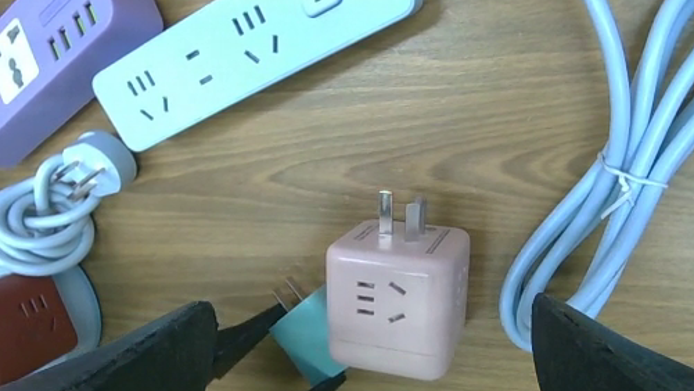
Query: If the camera pans right, does the purple power strip leave the frame later or earlier than whatever is at the centre right now?
Options: later | earlier
Result: earlier
Query: Splitting the photo down the middle, which half would be safe to throw away if the purple power strip is needed, left or right?
Options: left | right
Result: right
